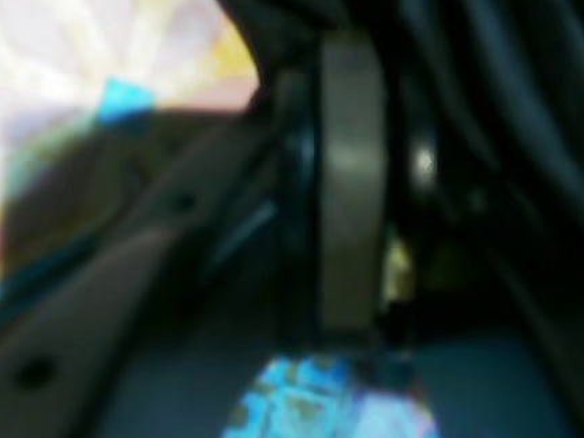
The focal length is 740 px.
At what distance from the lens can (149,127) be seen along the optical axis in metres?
0.121

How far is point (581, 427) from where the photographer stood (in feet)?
0.201

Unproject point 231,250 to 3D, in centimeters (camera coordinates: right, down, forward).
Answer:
(-0.7, 0.3, 8.5)

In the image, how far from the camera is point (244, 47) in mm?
120

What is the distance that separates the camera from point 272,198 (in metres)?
0.089

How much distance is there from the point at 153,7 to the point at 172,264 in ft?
0.181

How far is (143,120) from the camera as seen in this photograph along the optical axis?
0.395ft

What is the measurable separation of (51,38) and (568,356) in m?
0.089

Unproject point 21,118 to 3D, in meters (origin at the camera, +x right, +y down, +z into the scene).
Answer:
(-0.042, -0.016, 0.118)

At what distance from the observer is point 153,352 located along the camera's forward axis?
7.3 cm

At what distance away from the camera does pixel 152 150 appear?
0.399ft

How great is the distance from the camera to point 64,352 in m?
0.070

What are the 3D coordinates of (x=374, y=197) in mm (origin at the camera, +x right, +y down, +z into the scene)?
(10, -3, 90)

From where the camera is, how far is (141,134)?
121 mm

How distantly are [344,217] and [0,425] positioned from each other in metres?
0.044
